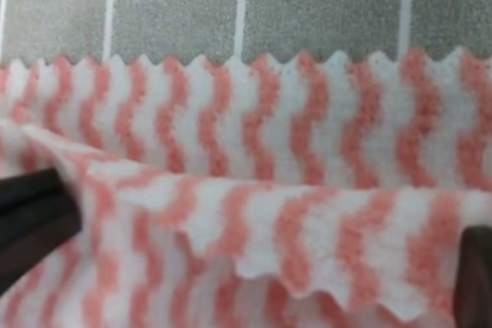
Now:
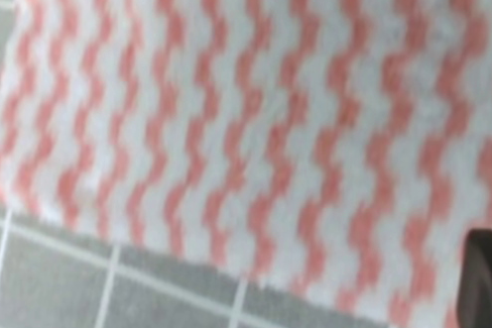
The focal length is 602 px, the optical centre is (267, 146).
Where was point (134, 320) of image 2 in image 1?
out of view
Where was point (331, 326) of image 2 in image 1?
out of view
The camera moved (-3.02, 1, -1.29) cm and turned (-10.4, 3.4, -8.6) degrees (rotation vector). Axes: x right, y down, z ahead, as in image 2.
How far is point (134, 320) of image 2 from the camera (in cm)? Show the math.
Match in image 1: out of view, so can't triangulate
Depth ≈ 20.2 cm
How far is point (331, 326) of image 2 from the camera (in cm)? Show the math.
Match in image 1: out of view, so can't triangulate
Depth ≈ 17.8 cm
